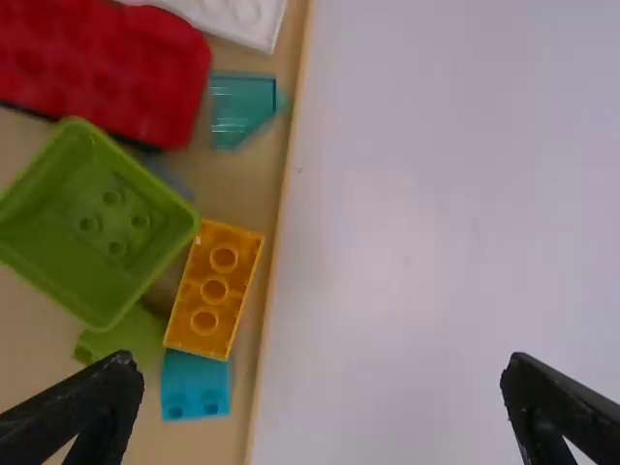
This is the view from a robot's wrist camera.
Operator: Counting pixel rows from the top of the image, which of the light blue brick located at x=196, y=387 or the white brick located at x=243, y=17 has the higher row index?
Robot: the light blue brick
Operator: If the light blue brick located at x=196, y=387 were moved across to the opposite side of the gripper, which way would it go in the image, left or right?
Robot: right
